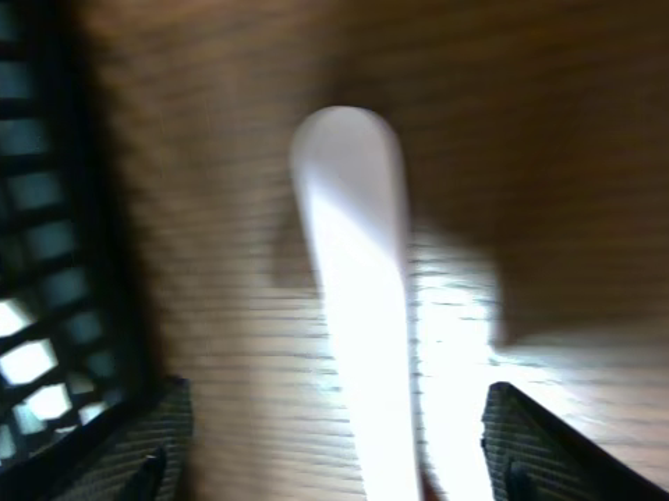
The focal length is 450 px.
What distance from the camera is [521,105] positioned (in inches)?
3.48

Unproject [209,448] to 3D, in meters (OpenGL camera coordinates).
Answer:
(-0.041, -0.065, -0.148)

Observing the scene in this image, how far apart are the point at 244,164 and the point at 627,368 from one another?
0.325 ft

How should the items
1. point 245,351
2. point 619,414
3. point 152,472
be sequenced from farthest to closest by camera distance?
point 245,351 > point 619,414 > point 152,472

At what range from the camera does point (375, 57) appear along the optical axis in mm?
94

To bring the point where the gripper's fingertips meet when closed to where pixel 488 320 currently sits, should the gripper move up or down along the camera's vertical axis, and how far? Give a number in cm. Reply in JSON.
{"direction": "up", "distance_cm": 1.8}

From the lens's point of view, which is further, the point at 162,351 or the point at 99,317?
the point at 162,351

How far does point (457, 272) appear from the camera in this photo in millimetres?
103

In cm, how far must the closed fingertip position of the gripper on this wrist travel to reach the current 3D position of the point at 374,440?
3.7

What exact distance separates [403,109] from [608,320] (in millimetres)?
63

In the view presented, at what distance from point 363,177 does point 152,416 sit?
6.4 cm

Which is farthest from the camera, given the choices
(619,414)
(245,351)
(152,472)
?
(245,351)

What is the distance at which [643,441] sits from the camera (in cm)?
10.2

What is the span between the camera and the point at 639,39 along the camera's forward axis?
7.9cm

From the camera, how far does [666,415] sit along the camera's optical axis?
9.9cm

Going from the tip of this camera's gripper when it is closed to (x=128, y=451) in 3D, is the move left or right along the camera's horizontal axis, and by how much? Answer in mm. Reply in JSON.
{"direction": "left", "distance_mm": 32}

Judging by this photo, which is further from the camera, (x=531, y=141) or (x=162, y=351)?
(x=162, y=351)

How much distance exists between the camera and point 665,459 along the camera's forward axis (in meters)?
0.102

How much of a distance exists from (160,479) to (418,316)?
0.212 ft

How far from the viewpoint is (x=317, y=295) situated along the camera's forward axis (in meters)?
0.117

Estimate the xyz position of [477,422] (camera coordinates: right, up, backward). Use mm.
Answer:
(36, -44, -114)

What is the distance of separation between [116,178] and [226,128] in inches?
1.53

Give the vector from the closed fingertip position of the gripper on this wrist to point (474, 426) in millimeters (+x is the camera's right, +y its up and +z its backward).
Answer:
(36, -10, -20)

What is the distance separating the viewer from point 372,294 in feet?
0.363

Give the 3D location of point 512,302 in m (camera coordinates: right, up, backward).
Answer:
(0.040, -0.012, -0.101)

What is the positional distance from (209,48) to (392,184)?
53 mm

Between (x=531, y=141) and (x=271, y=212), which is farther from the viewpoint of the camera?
(x=271, y=212)
